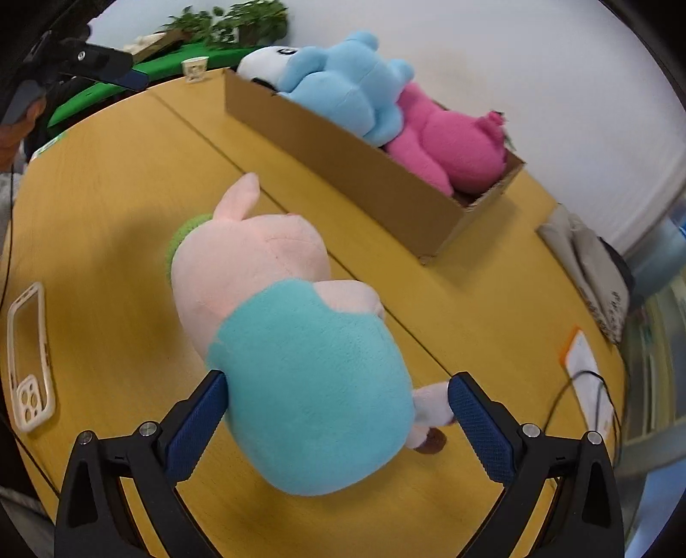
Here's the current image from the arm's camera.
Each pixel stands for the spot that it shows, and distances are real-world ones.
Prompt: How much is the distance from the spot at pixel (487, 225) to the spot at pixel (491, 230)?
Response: 1.1 cm

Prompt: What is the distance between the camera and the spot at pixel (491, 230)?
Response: 34.4 cm

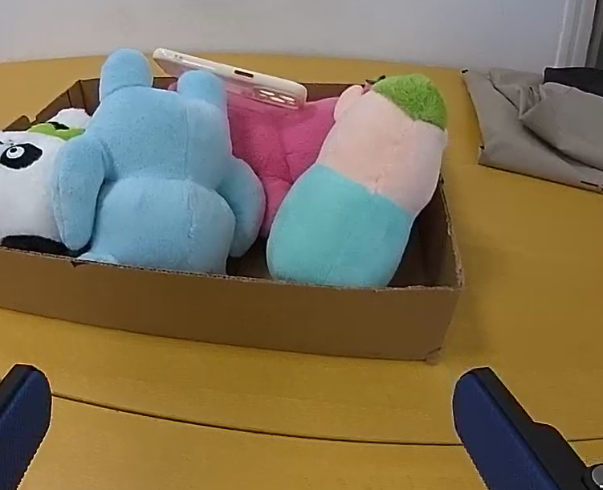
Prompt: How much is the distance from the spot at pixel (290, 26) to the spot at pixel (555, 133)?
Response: 54.4 cm

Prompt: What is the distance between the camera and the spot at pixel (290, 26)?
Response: 89.2 cm

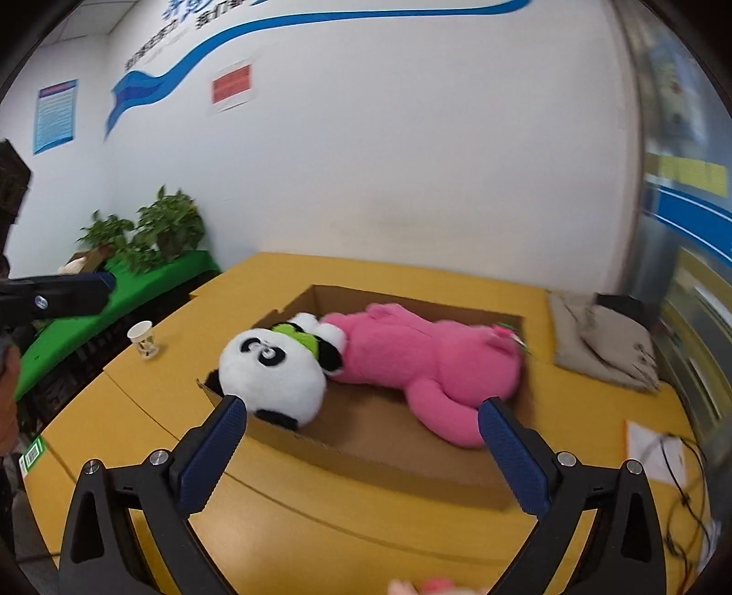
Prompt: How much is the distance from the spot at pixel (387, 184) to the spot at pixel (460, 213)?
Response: 23.8 cm

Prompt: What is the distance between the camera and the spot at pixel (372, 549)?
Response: 23.4 cm

